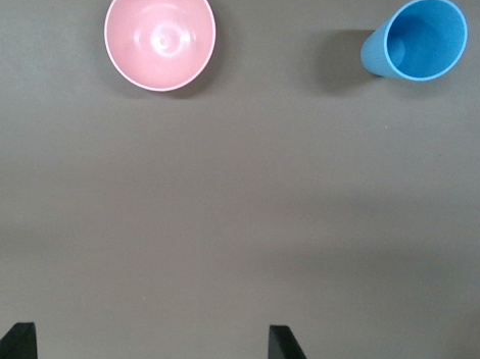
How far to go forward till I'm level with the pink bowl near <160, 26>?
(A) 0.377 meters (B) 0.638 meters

(A) 0.377 meters

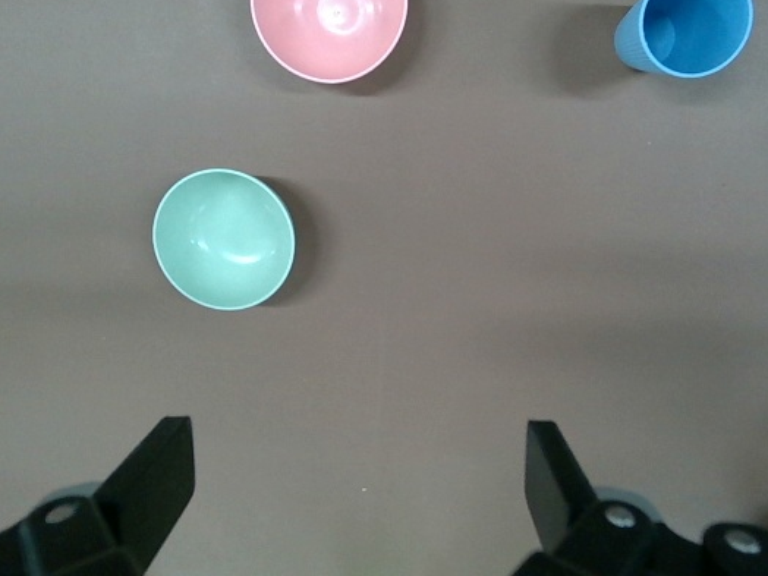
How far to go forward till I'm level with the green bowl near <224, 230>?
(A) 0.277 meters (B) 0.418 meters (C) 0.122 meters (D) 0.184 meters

(B) 0.418 meters

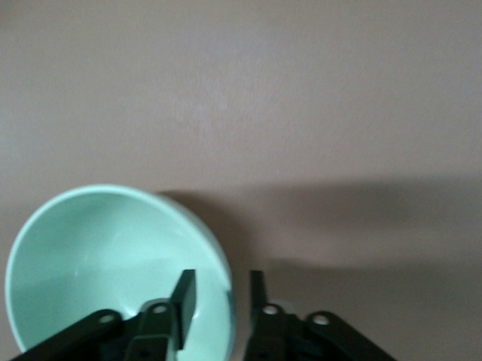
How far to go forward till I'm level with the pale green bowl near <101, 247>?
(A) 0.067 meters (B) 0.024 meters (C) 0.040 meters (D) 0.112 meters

(C) 0.040 meters

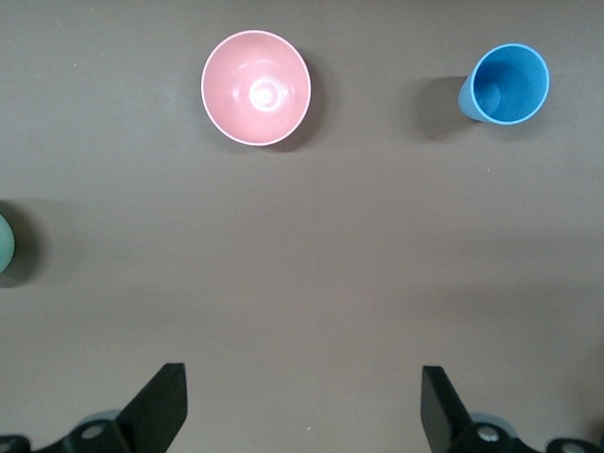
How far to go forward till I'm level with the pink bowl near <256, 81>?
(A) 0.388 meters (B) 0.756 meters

(A) 0.388 meters

